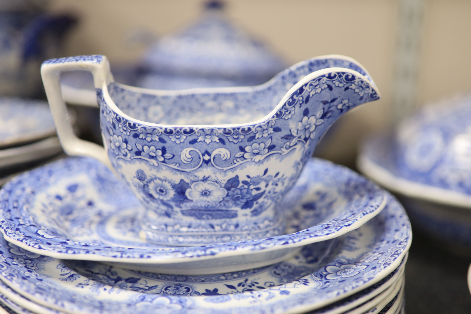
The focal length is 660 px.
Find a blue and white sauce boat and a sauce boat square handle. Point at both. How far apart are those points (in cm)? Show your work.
Blue and white sauce boat: at (211, 144), depth ≈ 33.9 cm
Sauce boat square handle: at (60, 104), depth ≈ 37.9 cm
Offset across the image ≈ 9.1 cm
Depth offset = 37.9 - 33.9 = 4.0 cm
Distance = √(offset across the image² + depth offset²) = √(9.1² + 4.0²) = 9.9 cm
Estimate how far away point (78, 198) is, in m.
0.419
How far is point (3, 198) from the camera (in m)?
0.374
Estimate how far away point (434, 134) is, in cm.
47.8
